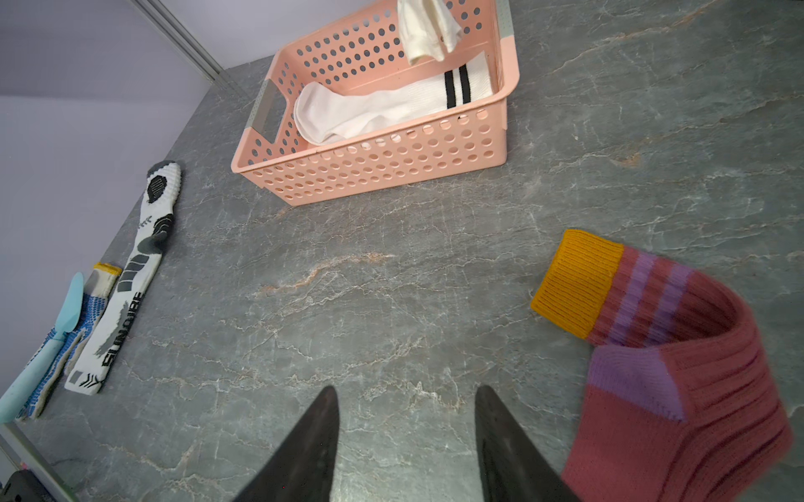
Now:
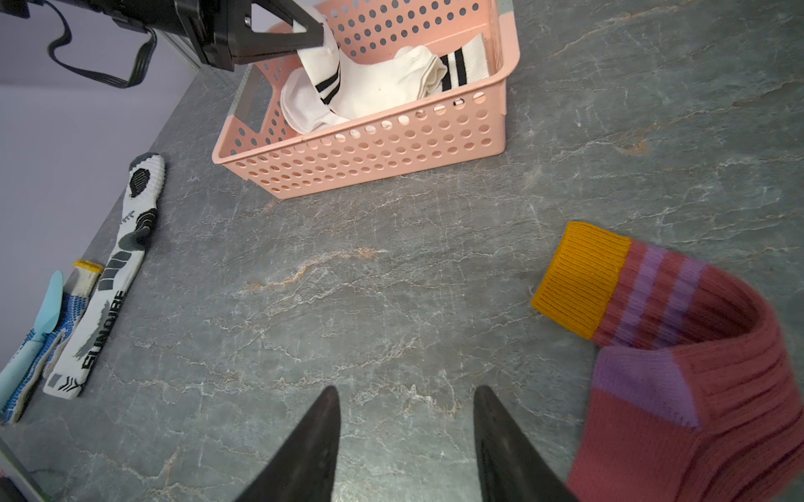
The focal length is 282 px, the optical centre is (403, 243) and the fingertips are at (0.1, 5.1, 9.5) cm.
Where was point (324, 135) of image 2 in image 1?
[337, 147]
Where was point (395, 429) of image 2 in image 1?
[402, 423]
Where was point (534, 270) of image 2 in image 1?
[533, 275]
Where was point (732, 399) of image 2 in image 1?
[714, 393]
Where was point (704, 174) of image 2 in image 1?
[693, 186]
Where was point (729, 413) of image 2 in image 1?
[711, 406]
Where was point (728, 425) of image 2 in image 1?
[711, 417]
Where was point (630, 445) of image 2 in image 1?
[621, 437]
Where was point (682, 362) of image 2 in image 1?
[668, 359]
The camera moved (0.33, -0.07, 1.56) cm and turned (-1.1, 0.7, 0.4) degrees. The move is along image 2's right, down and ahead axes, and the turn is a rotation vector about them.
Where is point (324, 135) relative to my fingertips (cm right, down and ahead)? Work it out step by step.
Match in image 1: (337, 147)
Lens distortion: small
With the camera's turn undone = (337, 147) rotated by (1.1, -0.7, -0.4) degrees = (332, 141)
Disparity in x = 332 - 324 = 8 px, too small to triangulate
Depth ≈ 23.6 cm
Right of the camera ≈ -6.6 cm
Down from the camera ≈ -8.4 cm
Offset = (right, down, depth) - fingertips = (-6.6, -8.4, 23.6) - (0.1, 5.1, 9.5) = (-6.7, -13.5, 14.1) cm
Between the fingers? no
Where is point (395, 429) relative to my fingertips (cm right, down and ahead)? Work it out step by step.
Match in image 1: (402, 423)
Lens distortion: small, but non-square pixels can throw off triangulation
Depth ≈ 20.5 cm
Right of the camera ≈ -0.6 cm
Down from the camera ≈ 12.6 cm
Offset = (right, down, depth) - fingertips = (-0.6, 12.6, 20.5) - (0.1, 5.1, 9.5) = (-0.7, 7.5, 11.0) cm
Between the fingers? no
